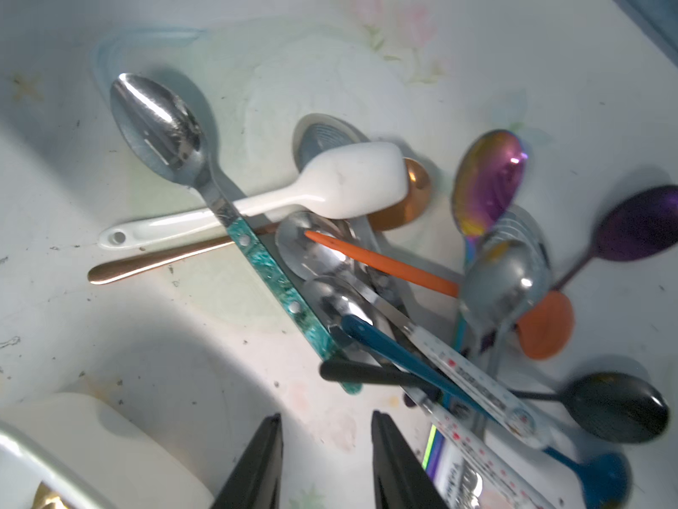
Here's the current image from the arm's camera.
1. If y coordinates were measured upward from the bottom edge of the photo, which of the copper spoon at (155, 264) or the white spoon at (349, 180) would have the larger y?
The white spoon
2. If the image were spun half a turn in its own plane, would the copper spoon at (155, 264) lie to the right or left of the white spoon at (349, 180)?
Right
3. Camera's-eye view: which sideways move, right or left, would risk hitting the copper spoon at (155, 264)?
Left
